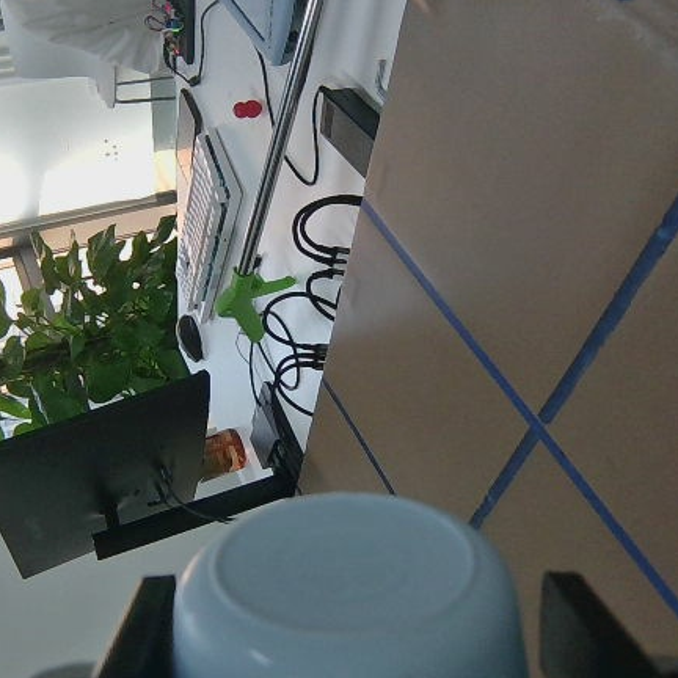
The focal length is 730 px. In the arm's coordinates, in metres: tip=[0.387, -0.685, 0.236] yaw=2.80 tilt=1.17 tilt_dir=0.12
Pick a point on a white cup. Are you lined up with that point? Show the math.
White cup: at (338, 605)
Where the gripper would land if lowered vertically: right of the picture
Error right in the picture ~ 0.020 m (as if seen from straight overhead; perspective puts the point's pixel left of the landing spot)
Error up in the picture ~ 0.030 m
Picture right, in the arm's axes = (cos(yaw), sin(yaw)) = (cos(2.80), sin(2.80)) = (-0.942, 0.335)
Picture up, in the arm's axes = (-sin(yaw), cos(yaw)) = (-0.335, -0.942)
Move = error right * picture right + error up * picture up = 0.020 * (-0.942, 0.335) + 0.030 * (-0.335, -0.942) = (-0.029, -0.022) m
New position = tip + move = (0.387, -0.685) + (-0.029, -0.022) = (0.358, -0.707) m
Length of the move = sqrt((-0.029)**2 + (-0.022)**2) = 0.036 m
Lined up (within 0.02 m)? 0.036 >= 0.02, so no
